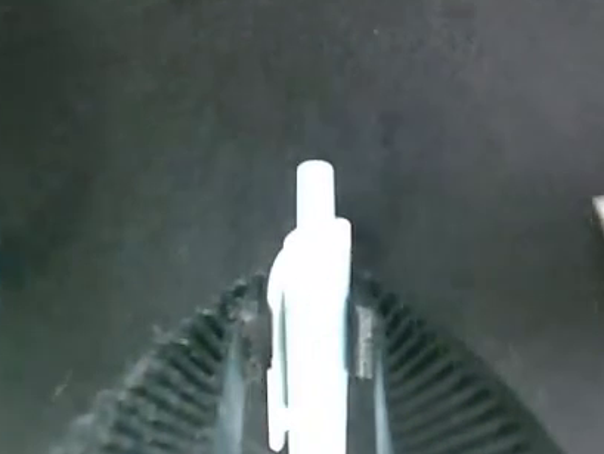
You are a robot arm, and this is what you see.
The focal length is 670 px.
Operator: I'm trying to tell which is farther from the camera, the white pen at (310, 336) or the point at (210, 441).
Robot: Depth comparison of the white pen at (310, 336) and the point at (210, 441): the farther is the white pen at (310, 336).
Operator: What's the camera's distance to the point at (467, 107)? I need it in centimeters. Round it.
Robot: The distance between the lens and the point at (467, 107) is 12 centimeters.
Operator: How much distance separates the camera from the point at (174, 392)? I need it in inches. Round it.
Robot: Seen from the camera, the point at (174, 392) lies at a depth of 4 inches.
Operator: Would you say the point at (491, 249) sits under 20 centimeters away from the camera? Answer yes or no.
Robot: Yes
